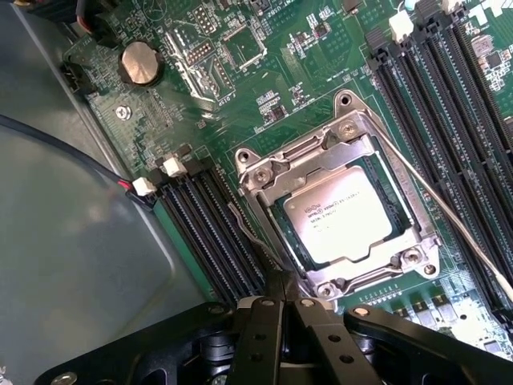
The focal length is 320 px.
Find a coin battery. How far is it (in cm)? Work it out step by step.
Position in the image: (139, 62)
Opposite edges: (131, 43), (152, 80)
Apparent size = √((152 - 131)² + (80 - 43)²) = 43 px
Physical size ≈ 2.1 cm
Depth = focal length × physical size / apparent size = 320 × 2.1 / 43 = 15.6 cm
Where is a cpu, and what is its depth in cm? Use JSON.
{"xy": [341, 212], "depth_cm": 15.4}
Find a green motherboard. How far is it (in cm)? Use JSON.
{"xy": [200, 111], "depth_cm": 16.4}
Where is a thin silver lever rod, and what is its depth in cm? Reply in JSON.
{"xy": [449, 212], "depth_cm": 13.8}
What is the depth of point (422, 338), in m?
0.085
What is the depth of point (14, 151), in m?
0.125
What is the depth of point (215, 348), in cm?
9.7
